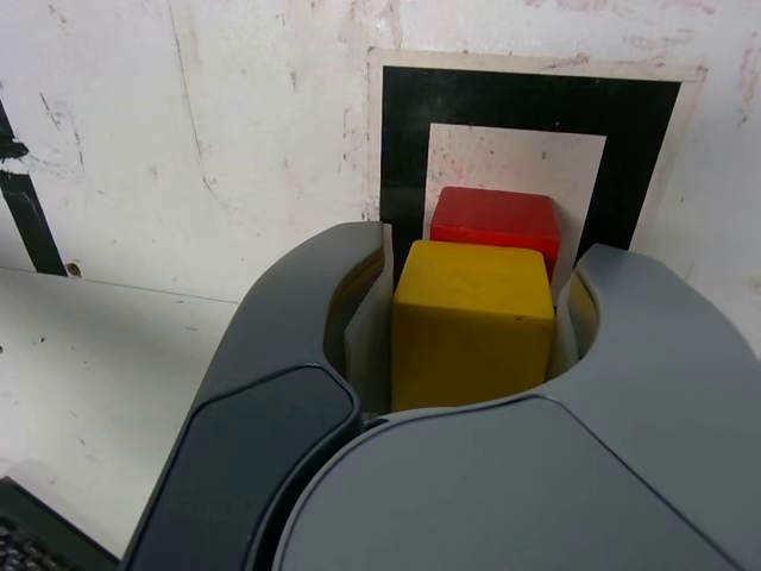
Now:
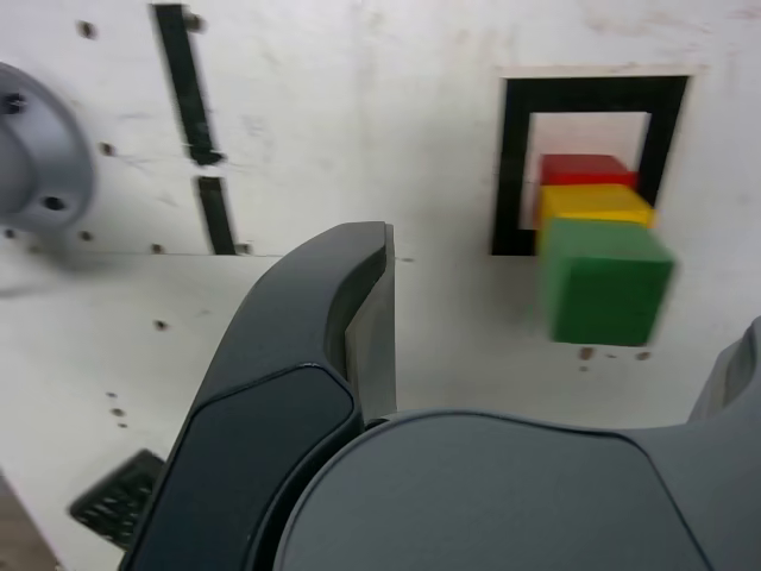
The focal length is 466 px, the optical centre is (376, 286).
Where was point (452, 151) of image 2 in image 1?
[317, 169]
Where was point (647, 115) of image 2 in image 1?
[606, 141]
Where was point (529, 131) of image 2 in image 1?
[428, 150]
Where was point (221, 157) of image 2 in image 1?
[24, 150]
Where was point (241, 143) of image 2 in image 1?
[45, 132]
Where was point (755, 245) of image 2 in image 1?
out of view
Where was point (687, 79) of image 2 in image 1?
[675, 86]
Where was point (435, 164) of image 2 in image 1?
[295, 186]
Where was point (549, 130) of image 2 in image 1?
[456, 150]
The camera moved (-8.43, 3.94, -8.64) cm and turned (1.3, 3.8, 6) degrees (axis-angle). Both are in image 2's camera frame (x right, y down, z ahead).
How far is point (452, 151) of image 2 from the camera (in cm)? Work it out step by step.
Match in image 1: (317, 169)
Lens distortion: small
With the camera's turn undone = (317, 169) rotated by (-1.3, -3.8, -6) degrees = (274, 187)
Parallax in x = 274 - 452 = -178 px
Pixels from centre = 274 - 376 = -102 px
Depth = (focal length * move right - pixels from centre * move ahead) / parallax = (466 * (-8.43) - (-102) * (-8.64)) / (-178) = (-3928.38 - 881.28) / (-178) = -4809.66 / (-178) = 27.0 cm
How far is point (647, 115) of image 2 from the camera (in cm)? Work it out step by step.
Match in image 1: (606, 141)
Lens distortion: small
With the camera's turn undone = (606, 141) rotated by (-1.3, -3.8, -6) degrees = (552, 136)
Parallax in x = 552 - 647 = -95 px
Pixels from centre = 552 - 376 = 176 px
Depth = (focal length * move right - pixels from centre * move ahead) / parallax = (466 * (-8.43) - 176 * (-8.64)) / (-95) = (-3928.38 - (-1520.64)) / (-95) = -2407.74 / (-95) = 25.3 cm
